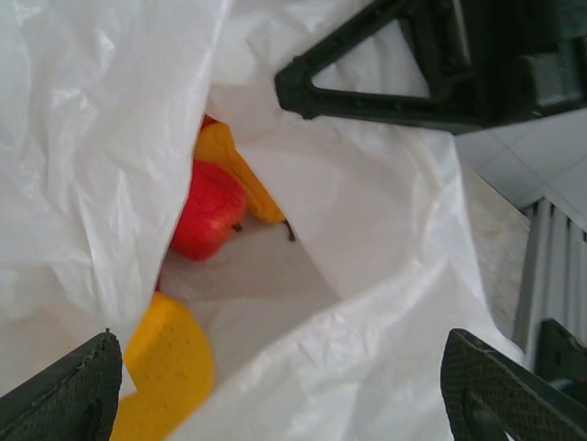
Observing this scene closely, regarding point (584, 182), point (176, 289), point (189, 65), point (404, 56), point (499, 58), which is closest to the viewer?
point (189, 65)

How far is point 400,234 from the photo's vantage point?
181 millimetres

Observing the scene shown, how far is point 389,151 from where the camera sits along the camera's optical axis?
7.05 inches

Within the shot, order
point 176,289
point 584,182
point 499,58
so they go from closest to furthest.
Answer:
point 499,58 → point 176,289 → point 584,182

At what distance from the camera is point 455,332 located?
0.302 ft

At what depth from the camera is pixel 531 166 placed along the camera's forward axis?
1.863 ft

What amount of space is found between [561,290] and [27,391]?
1.782ft

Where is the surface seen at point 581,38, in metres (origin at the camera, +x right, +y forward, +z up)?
(0.084, 0.123, 0.053)

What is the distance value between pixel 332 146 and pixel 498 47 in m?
0.07

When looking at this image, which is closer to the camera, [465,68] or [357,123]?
[465,68]

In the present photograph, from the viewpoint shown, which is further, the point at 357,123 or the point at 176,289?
the point at 176,289

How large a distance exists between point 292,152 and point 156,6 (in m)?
0.09

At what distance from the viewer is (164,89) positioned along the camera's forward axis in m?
0.12

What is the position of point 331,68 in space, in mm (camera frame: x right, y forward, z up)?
(15, 169, 62)

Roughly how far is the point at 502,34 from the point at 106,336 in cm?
15.1

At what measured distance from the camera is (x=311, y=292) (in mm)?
317

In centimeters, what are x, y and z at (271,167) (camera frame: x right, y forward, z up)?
(-1.1, 20.6, 2.6)

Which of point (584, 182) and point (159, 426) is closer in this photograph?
point (159, 426)

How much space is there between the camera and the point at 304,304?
12.14 inches

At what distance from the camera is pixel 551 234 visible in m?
0.54

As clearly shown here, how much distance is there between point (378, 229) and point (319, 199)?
0.107 feet

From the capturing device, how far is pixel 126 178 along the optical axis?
12.6 cm

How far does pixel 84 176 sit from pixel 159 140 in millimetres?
26
